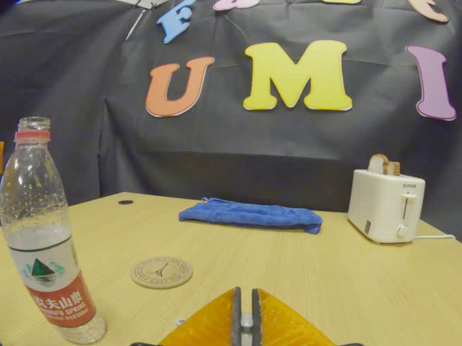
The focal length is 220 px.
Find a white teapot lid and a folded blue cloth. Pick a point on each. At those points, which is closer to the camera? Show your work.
White teapot lid: pixel (246, 319), depth: about 10.3 cm
Folded blue cloth: pixel (252, 214), depth: about 55.5 cm
Comparison: 10.3 < 55.5
Closer to the camera: white teapot lid
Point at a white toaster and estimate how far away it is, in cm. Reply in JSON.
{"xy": [385, 205], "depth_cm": 40.6}
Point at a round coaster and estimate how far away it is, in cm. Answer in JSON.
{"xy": [162, 272], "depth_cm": 28.9}
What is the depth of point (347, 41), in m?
0.531
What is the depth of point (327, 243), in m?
0.439
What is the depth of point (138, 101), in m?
0.813
